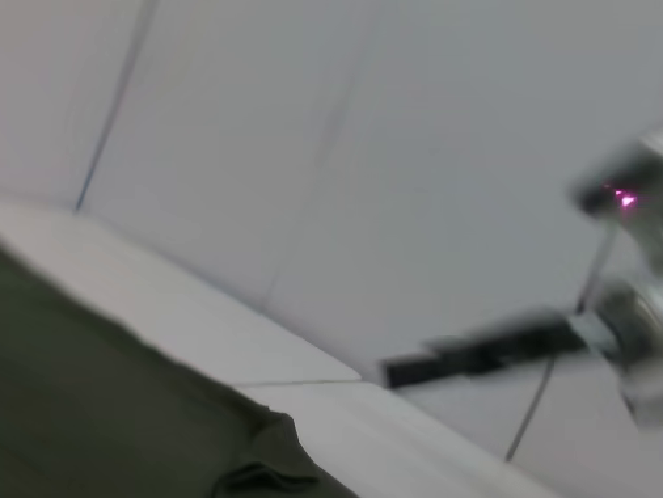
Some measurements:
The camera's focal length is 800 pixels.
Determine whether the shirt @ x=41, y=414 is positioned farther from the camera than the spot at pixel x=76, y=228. No.
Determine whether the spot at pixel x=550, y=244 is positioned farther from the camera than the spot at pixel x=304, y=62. No.
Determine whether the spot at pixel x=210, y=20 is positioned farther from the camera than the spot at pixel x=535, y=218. Yes.
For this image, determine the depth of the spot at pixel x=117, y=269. 39.3 in.
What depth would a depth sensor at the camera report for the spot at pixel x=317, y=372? 35.1 in.
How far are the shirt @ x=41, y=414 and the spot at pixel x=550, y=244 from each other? 22.6 in.
